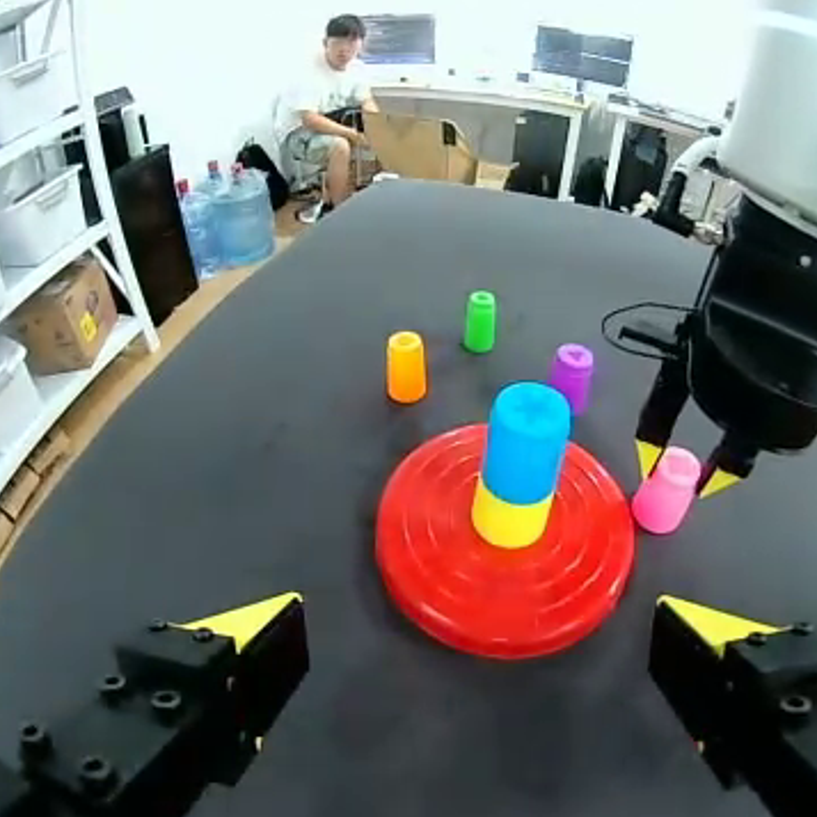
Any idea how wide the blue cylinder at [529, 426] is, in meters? 0.039
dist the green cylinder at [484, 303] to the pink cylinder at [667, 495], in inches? 9.1
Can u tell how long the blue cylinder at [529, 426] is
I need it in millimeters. 65
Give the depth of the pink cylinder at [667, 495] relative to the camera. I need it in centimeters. 30.4
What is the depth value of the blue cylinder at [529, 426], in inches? 8.9
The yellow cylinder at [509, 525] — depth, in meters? 0.272
